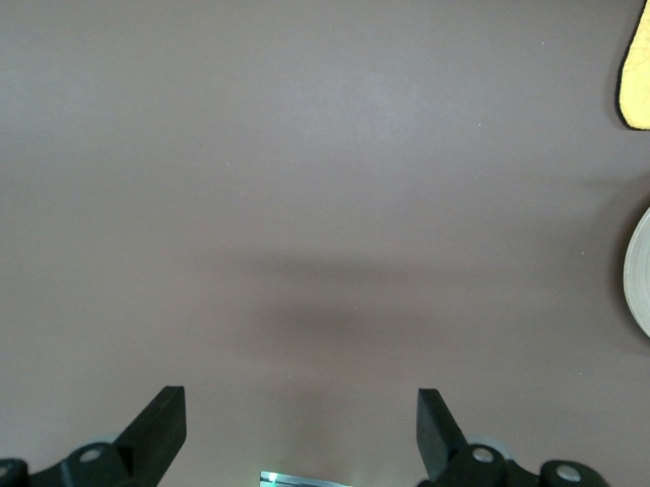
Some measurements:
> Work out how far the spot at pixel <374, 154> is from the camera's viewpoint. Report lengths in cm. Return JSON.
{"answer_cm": 57.2}
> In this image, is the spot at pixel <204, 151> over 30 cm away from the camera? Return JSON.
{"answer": true}
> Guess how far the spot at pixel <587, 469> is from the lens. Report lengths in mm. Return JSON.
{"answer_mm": 95}
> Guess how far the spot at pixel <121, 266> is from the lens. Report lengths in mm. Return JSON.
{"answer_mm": 650}
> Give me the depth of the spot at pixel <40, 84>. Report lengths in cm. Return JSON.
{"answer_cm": 60.3}
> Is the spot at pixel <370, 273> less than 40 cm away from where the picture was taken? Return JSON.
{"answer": false}
